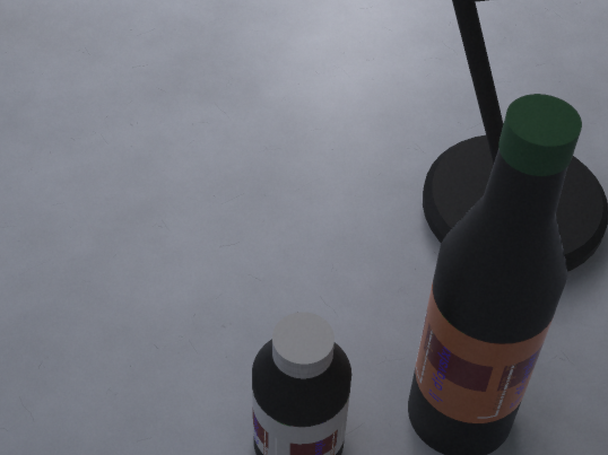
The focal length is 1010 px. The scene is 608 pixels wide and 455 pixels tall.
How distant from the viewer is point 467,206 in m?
0.655

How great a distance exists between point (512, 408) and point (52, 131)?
0.380 m

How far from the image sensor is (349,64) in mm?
769

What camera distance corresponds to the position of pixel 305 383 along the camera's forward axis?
48.7cm

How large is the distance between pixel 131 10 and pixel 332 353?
1.385 ft

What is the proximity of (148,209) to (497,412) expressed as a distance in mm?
274

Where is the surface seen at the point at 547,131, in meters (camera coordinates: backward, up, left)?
(-0.397, 0.038, -0.096)

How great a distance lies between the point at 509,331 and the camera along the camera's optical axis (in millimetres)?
463

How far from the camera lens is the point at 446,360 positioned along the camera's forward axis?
19.61 inches

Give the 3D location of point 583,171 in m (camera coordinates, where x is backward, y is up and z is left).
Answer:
(-0.678, 0.038, -0.188)

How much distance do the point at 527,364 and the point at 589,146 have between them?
0.273 meters

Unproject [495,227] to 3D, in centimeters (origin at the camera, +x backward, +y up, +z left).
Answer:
(-43.5, 0.0, -8.3)

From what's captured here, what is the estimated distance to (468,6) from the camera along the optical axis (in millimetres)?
540

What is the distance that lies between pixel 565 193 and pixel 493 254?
0.800 ft

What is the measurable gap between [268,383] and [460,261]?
114 mm

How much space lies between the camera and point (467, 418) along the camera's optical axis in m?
0.525

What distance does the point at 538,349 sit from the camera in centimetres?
49.3

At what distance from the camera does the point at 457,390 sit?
1.671 feet
